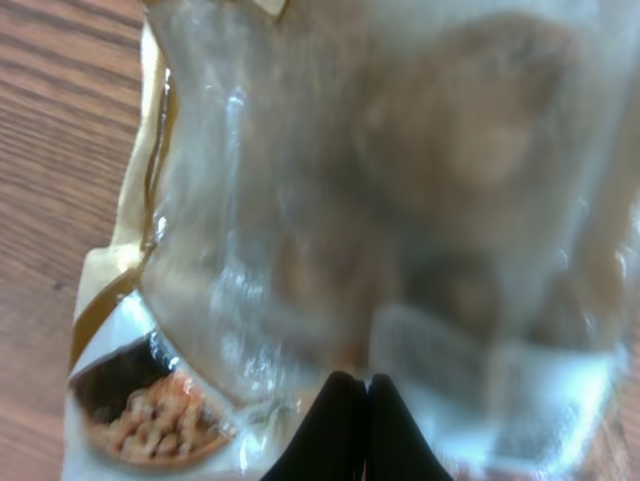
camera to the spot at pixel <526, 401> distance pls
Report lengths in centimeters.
11.5

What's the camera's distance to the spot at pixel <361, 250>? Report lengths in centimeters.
11.7

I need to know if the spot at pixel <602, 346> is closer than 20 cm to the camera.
Yes.

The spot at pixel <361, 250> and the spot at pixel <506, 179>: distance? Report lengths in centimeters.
4.1

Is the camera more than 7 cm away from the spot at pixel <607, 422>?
Yes.

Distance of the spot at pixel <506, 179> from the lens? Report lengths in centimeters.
10.0

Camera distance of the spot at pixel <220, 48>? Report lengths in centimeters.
10.9

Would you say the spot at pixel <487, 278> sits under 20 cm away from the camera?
Yes.

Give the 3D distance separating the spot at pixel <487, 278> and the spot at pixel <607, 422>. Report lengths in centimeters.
5.6

